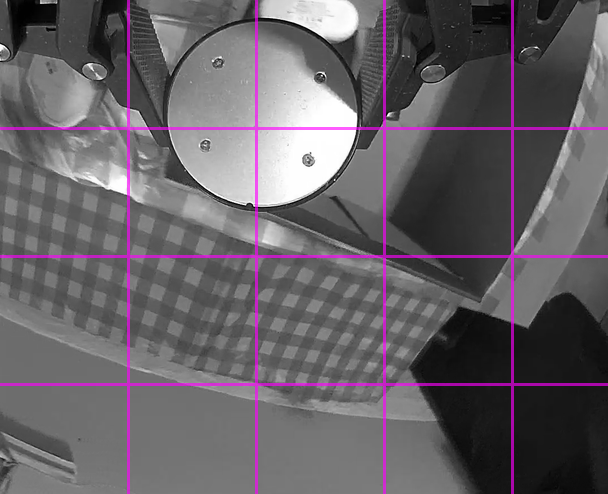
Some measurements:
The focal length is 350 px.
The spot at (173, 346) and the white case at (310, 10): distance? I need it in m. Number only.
0.709

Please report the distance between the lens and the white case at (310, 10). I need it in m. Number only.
0.197

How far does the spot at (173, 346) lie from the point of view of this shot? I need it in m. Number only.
0.716

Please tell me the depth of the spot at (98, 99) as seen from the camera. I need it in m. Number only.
0.209

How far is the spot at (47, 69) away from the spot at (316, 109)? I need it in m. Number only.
0.223

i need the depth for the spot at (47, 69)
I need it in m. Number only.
0.178

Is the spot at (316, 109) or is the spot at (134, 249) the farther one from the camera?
spot at (134, 249)

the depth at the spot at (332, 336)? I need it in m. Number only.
0.833

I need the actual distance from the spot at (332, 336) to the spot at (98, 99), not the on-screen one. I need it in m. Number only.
0.739

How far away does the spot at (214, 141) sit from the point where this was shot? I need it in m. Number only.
0.099

